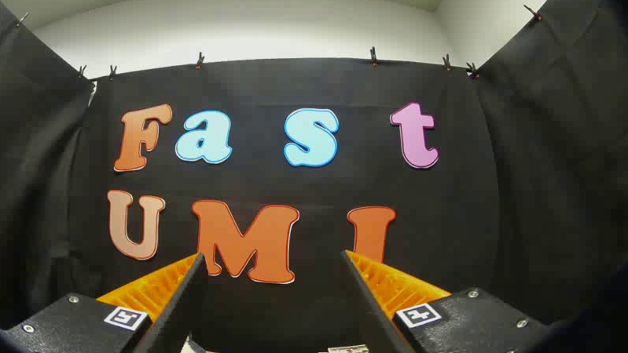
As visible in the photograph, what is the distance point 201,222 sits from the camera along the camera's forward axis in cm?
79.8

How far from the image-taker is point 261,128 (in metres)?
0.885

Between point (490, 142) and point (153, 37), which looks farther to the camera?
point (153, 37)

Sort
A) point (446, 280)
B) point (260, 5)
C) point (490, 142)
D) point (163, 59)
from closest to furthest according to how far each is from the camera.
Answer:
point (446, 280)
point (490, 142)
point (163, 59)
point (260, 5)

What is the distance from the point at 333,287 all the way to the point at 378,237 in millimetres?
232

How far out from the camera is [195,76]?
3.161 feet

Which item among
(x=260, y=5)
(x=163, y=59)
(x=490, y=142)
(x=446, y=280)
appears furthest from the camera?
(x=260, y=5)

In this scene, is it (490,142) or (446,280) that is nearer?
(446,280)

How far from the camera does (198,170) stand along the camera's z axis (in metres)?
0.849

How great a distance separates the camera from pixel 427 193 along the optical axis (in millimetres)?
837

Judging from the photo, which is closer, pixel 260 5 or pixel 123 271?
pixel 123 271

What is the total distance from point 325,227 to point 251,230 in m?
0.238

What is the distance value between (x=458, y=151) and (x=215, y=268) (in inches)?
38.78

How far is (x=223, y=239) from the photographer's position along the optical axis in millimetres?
787

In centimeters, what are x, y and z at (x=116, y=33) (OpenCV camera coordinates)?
(-178.9, -150.5, 149.6)

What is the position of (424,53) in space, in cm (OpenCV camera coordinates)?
(99.0, -114.5, 182.2)

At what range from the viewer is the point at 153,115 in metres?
0.914

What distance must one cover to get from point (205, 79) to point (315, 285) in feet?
3.329

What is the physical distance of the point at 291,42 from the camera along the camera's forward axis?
5.474 ft

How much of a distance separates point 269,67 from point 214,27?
123.2 centimetres

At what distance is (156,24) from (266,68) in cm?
165.2

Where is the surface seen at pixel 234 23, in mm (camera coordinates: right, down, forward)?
(-593, -1396, 1643)

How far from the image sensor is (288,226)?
0.802 metres
